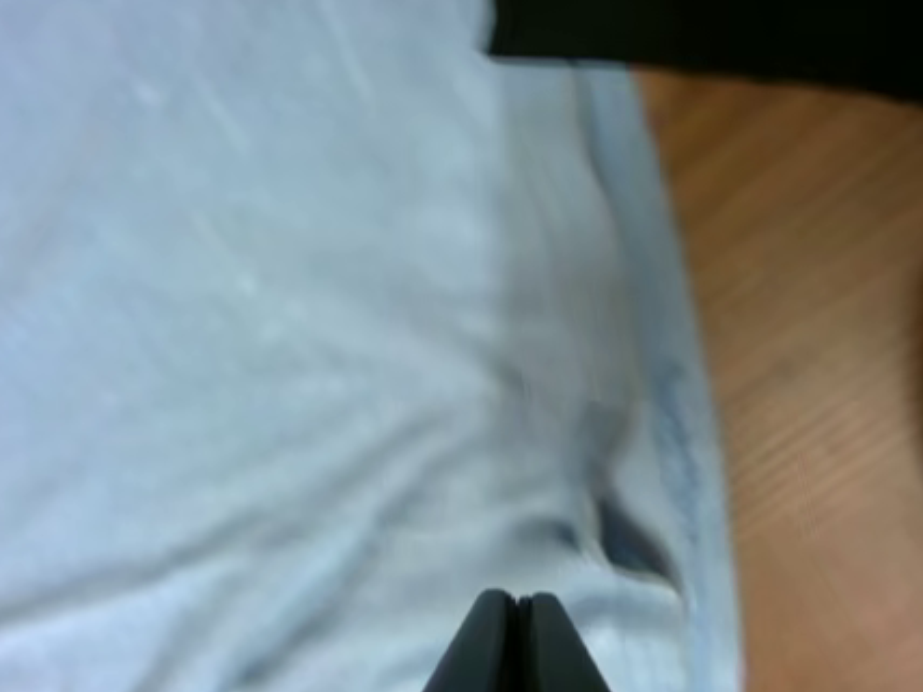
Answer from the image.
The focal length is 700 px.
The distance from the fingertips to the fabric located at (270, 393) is eleven centimetres.
